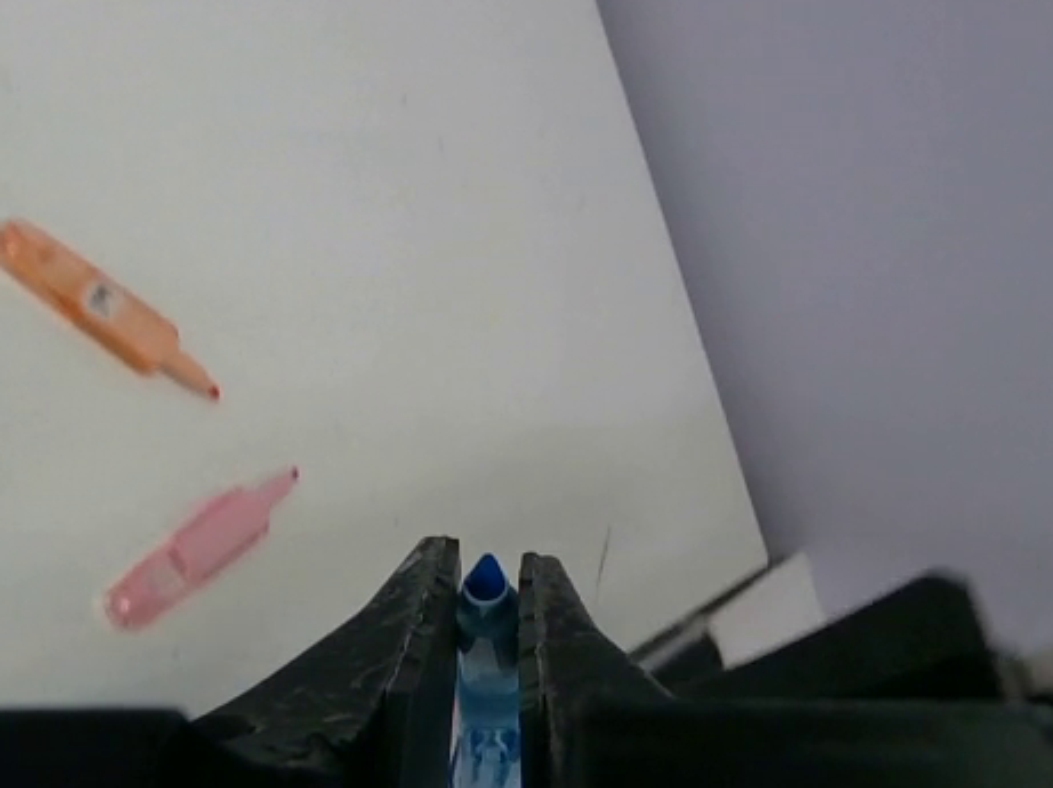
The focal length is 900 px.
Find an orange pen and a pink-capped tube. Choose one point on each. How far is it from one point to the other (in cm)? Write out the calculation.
Orange pen: at (46, 266), depth ≈ 38.3 cm
Pink-capped tube: at (234, 521), depth ≈ 42.1 cm
Offset across the image ≈ 13.2 cm
Depth offset = 42.1 - 38.3 = 3.8 cm
Straight-line distance = √(offset across the image² + depth offset²) = √(13.2² + 3.8²) = 13.7 cm
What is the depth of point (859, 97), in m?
0.721
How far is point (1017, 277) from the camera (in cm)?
67.4
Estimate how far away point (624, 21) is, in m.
0.840
